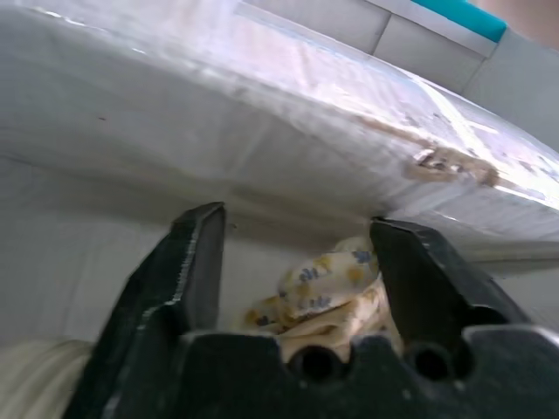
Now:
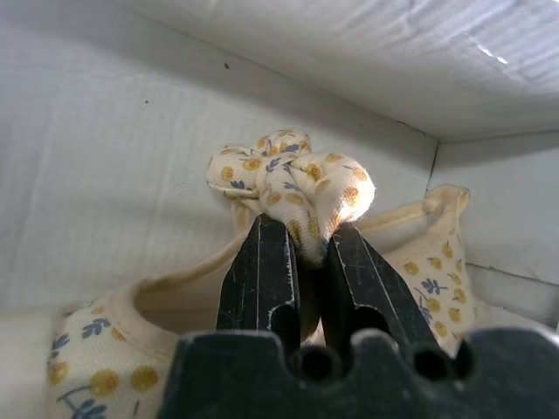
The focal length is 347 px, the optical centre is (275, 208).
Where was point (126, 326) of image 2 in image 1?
out of view
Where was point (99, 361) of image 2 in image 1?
out of view
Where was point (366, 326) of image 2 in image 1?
on the gripper
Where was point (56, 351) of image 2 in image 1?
out of view
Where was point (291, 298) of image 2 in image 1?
on the gripper
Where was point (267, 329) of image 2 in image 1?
on the gripper
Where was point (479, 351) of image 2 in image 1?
on the gripper
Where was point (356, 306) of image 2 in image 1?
on the gripper
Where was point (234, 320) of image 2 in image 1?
on the gripper
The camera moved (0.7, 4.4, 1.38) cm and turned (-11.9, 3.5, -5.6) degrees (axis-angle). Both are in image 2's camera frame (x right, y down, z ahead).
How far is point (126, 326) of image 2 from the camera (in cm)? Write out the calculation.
Match in image 1: out of view, so can't triangulate
Depth by eye ≈ 8.8 cm
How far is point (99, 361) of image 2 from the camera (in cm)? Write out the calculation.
Match in image 1: out of view, so can't triangulate
Depth by eye ≈ 8.0 cm
